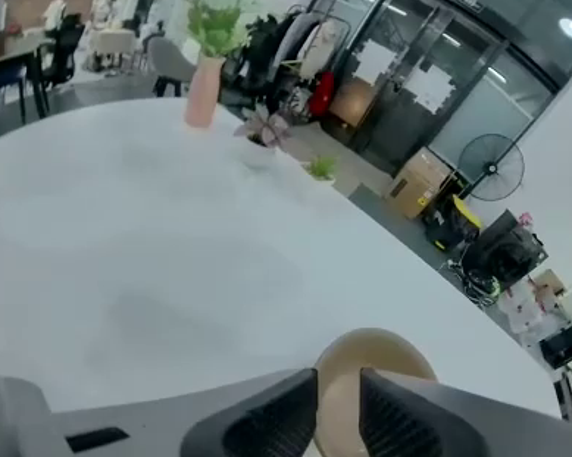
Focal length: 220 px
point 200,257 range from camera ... 10.0 in.
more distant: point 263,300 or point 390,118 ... Point 390,118.
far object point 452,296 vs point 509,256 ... Point 509,256.
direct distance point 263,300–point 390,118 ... 144.4 in.
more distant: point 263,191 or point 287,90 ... Point 287,90.
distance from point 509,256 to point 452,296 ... 106.3 in.
